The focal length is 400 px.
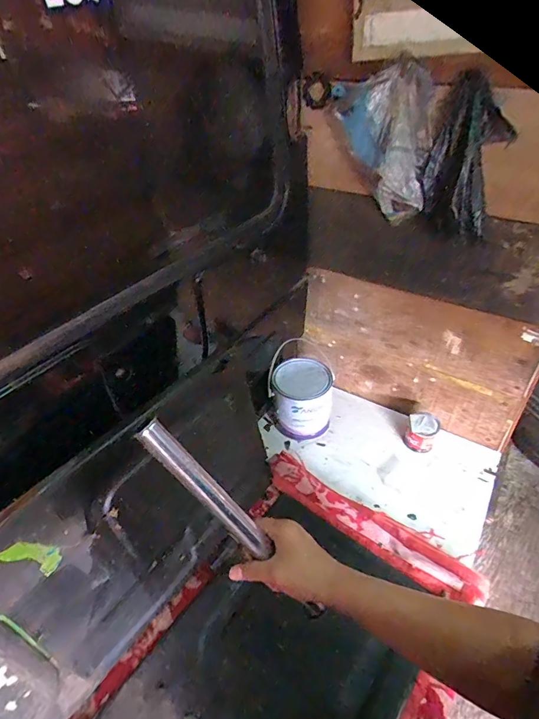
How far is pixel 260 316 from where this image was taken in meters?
1.107

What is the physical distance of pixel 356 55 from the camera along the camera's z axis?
25.59 inches

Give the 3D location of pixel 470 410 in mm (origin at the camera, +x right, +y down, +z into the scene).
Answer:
(466, 118, 931)

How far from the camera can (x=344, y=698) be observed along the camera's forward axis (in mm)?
614

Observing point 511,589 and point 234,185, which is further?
point 511,589

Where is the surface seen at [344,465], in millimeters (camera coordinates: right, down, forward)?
(177, 249, 944)

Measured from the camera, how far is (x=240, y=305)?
1098 millimetres

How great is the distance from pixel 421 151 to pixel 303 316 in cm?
48.3

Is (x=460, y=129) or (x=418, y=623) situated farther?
(x=460, y=129)

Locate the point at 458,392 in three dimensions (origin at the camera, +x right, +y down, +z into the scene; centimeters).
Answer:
(43.4, 7.5, 92.1)

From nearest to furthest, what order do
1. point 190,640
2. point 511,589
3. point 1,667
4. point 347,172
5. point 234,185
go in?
point 1,667, point 190,640, point 347,172, point 234,185, point 511,589

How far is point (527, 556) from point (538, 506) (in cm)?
22.4

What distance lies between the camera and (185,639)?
68.3 centimetres

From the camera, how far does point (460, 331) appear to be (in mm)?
834

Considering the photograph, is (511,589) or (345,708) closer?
(345,708)

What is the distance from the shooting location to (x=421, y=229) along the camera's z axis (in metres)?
0.756

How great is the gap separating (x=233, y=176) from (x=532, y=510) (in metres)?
1.525

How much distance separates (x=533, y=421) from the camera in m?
1.465

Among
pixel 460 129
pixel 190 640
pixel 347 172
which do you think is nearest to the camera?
pixel 460 129

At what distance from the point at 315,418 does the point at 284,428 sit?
0.106m

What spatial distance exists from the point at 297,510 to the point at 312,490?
51mm

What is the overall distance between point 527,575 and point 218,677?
1160 mm

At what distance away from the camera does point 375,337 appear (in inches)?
38.19
